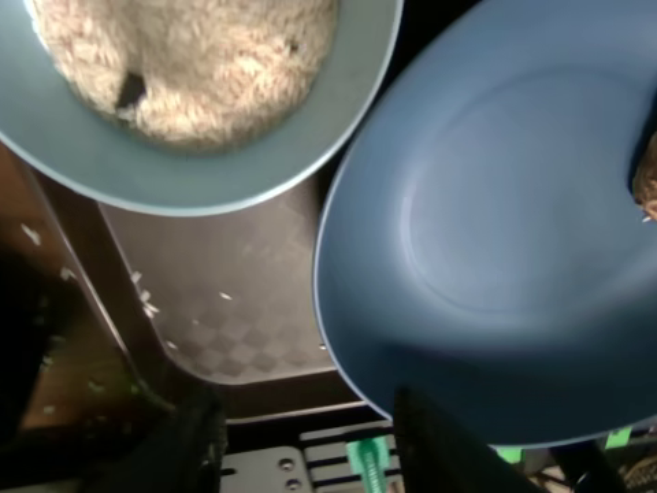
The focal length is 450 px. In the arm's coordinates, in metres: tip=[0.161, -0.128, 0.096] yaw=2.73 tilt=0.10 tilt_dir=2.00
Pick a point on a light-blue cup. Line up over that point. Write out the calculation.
Light-blue cup: pixel (152, 180)
Going straight down, the gripper lands at: (289, 201)
Error right in the picture: about -0.045 m
Error up in the picture: about 0.022 m
Picture right, in the arm's axes = (cos(yaw), sin(yaw)) = (cos(2.73), sin(2.73)) = (-0.916, 0.400)
Picture up, in the arm's axes = (-sin(yaw), cos(yaw)) = (-0.400, -0.916)
Move = error right * picture right + error up * picture up = -0.045 * (-0.916, 0.400) + 0.022 * (-0.400, -0.916) = (0.032, -0.038) m
Goal = tip + move = (0.161, -0.128) + (0.032, -0.038) = (0.193, -0.166) m
Length of the move = sqrt(0.032^2 + (-0.038)^2) = 0.050 m
Already lined up (within 0.02 m)? 0.050 >= 0.02, so no
